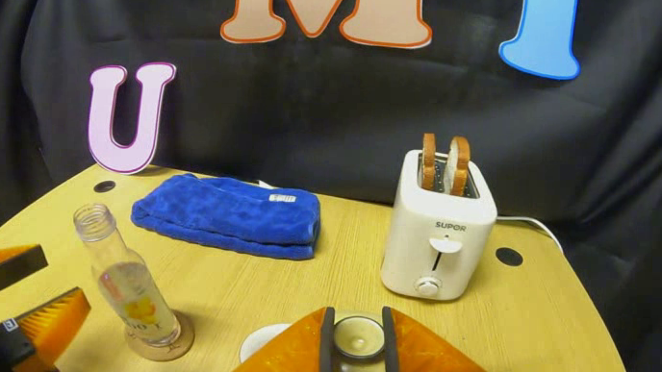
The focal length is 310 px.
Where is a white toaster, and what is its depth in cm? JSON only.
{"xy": [439, 221], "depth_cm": 33.5}
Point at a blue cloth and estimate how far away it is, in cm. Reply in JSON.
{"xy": [225, 213], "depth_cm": 48.4}
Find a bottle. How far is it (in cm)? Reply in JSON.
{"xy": [122, 276], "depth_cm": 19.9}
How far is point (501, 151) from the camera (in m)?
0.525
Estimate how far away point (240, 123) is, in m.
0.592
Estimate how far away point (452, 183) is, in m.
0.408
